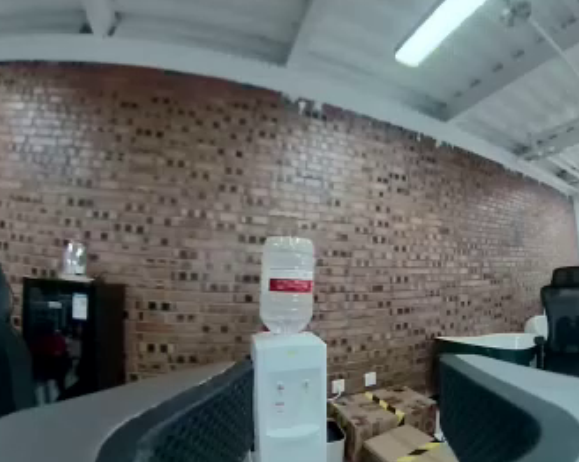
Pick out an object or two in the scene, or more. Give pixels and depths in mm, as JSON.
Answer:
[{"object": "dispenser", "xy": [288, 417], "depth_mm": 1031}]

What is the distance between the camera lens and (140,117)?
5.244 ft

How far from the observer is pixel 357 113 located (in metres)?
2.028

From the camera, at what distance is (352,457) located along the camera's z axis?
1.189m

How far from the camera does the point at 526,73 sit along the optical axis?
1.401m

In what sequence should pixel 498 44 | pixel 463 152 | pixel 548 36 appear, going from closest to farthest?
1. pixel 548 36
2. pixel 498 44
3. pixel 463 152

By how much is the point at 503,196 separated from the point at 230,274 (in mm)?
3023

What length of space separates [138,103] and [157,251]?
3.177ft

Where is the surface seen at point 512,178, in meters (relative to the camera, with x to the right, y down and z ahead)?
(2.763, -0.678, 2.555)

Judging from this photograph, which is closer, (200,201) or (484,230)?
(200,201)

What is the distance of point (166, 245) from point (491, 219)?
2.953 m

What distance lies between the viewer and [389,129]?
2097 mm

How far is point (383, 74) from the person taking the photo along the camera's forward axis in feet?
6.893

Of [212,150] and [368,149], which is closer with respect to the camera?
[212,150]

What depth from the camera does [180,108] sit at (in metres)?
1.674

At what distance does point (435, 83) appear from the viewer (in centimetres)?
207.6

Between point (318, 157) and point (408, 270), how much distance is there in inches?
44.04

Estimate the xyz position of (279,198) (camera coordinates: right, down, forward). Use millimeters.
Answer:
(-67, -214, 1757)
